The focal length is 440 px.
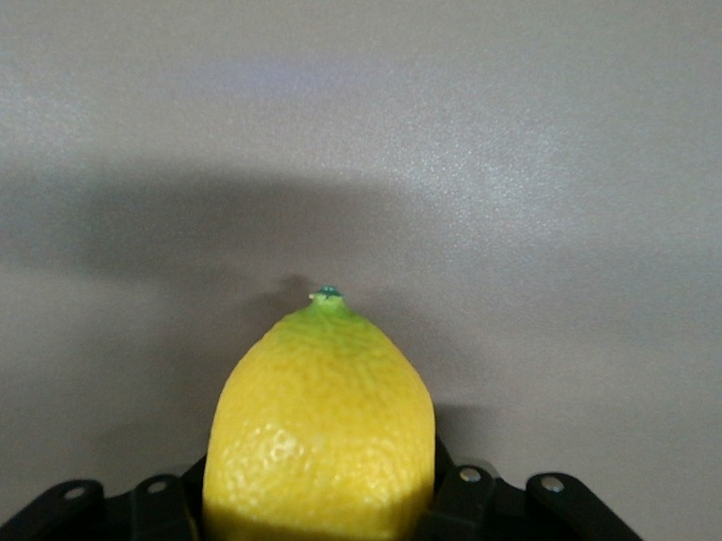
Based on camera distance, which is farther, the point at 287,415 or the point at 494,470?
the point at 494,470

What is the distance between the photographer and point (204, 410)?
0.147 m

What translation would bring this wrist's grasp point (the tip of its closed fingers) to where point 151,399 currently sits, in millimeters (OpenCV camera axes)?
(-60, -17, -19)

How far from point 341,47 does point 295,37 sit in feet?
0.046

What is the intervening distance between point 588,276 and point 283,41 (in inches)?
4.83

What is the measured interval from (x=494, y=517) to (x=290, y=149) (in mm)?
114

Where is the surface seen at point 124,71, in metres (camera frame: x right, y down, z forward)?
(-0.071, -0.059, 0.128)

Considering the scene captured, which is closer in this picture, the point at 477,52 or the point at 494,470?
the point at 477,52

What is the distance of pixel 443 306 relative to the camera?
0.145m

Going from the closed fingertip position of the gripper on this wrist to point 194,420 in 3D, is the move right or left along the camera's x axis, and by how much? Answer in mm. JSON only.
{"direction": "left", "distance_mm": 47}

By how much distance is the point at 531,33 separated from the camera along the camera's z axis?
132mm

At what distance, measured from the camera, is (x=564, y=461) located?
6.18 inches

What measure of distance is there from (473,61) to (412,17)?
0.022 metres

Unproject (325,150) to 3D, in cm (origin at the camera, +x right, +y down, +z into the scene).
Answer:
(-1.2, -3.8, 13.5)

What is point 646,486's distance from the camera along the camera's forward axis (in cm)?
16.1

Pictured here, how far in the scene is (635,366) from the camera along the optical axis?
15.2 centimetres

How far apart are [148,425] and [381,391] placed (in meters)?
0.093

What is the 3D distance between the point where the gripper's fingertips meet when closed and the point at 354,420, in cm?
7.8

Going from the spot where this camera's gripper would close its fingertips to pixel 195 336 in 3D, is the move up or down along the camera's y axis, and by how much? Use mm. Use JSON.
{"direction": "up", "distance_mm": 39}

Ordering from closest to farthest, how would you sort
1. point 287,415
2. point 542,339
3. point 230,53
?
point 287,415, point 230,53, point 542,339

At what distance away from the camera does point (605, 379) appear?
0.500 ft

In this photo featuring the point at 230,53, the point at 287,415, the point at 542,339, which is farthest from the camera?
the point at 542,339

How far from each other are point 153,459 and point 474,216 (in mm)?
136

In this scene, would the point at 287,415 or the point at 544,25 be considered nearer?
the point at 287,415

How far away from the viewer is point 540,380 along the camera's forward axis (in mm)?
151

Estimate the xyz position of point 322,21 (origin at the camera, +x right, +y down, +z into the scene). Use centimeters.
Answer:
(-1.2, -7.4, 12.8)

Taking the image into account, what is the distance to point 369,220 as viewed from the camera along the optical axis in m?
0.139
